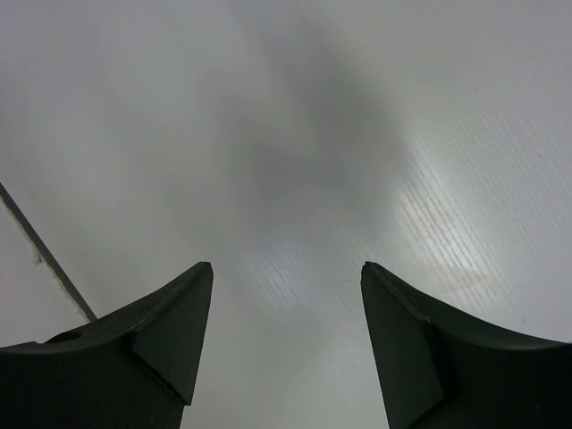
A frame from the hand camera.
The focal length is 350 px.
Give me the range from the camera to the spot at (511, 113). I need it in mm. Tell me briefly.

Looking through the camera, the spot at (511, 113) is about 242 millimetres away.

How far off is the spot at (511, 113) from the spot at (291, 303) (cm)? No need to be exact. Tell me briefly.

Going straight from the spot at (291, 303) to the spot at (511, 113) covers 22 centimetres.

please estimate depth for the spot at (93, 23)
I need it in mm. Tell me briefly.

The distance between the lens and the spot at (93, 23) is 295 millimetres.

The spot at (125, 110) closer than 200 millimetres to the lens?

no

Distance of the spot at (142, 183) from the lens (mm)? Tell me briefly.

The distance between the lens and the spot at (142, 183) is 315 millimetres.

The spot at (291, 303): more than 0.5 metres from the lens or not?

no

